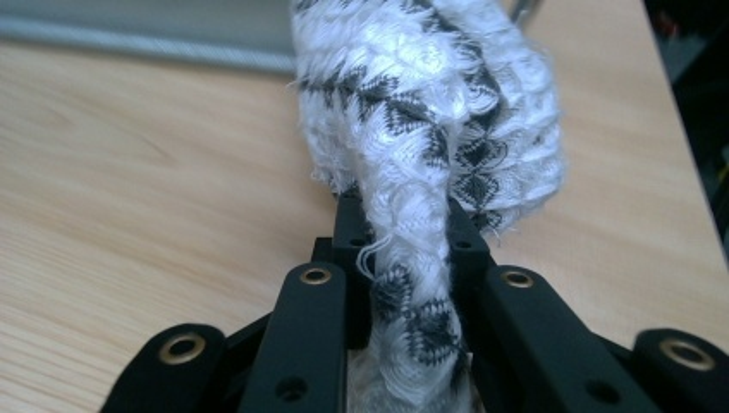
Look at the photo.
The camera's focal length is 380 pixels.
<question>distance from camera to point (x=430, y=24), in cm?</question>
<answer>Roughly 9.5 cm</answer>
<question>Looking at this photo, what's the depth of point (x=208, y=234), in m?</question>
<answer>Roughly 0.133 m</answer>
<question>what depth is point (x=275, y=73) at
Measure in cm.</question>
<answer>Roughly 19.0 cm</answer>
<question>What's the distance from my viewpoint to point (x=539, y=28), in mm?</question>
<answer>Roughly 250 mm</answer>
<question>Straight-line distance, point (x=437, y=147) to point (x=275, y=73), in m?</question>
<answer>Roughly 0.137 m</answer>
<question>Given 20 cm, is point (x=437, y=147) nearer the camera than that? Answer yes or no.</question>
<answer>Yes</answer>
